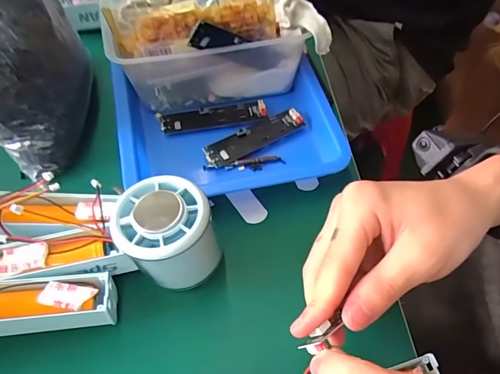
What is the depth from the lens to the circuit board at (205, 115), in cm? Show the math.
Opposite edges: (160, 125), (267, 110)
True span across the view ~ 9.5 cm
Span in pixels = sqrt((267 - 160)**2 + (125 - 110)**2) = 108 px
Focal length ~ 400 px
Distance = focal length * true span / span in pixels = 400 * 9.5 / 108 = 35.2 cm
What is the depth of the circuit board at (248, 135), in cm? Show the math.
Opposite edges: (204, 167), (303, 118)
True span across the view ~ 9.4 cm
Span in pixels = sqrt((303 - 204)**2 + (167 - 118)**2) = 110 px
Distance = focal length * true span / span in pixels = 400 * 9.4 / 110 = 34.2 cm
